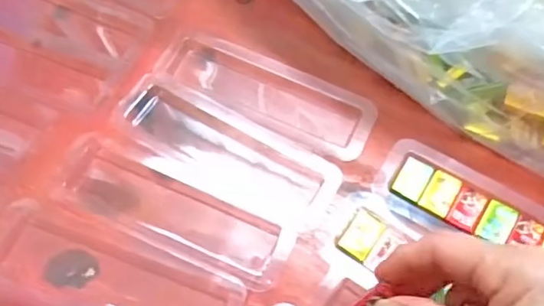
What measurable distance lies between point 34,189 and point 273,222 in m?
0.136

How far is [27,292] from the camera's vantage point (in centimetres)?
28.8

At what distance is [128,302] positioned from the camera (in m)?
0.288

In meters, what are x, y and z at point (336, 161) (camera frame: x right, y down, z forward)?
(0.038, 0.005, 0.327)

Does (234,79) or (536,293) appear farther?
(234,79)

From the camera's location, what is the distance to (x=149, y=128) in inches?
13.01

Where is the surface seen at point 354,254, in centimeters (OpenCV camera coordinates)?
(4.4, 5.4, 29.6)

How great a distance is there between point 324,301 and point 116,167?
0.138m

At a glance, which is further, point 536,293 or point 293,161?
point 293,161

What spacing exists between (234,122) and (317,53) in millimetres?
75

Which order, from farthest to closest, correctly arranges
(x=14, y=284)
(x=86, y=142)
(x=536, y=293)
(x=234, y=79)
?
(x=234, y=79) > (x=86, y=142) > (x=14, y=284) > (x=536, y=293)

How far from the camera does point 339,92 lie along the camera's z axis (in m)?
0.345

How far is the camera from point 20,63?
347mm

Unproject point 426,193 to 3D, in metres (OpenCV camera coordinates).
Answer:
(0.088, 0.023, 0.314)

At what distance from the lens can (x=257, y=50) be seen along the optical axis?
1.200 feet

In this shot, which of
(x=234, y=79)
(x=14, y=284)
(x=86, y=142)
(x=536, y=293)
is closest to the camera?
(x=536, y=293)

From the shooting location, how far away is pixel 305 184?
31.9 centimetres

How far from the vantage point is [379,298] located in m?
0.261

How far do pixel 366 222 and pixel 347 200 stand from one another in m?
0.018

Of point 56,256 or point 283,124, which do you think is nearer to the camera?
point 56,256

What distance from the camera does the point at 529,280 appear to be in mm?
208

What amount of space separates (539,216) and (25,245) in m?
0.283
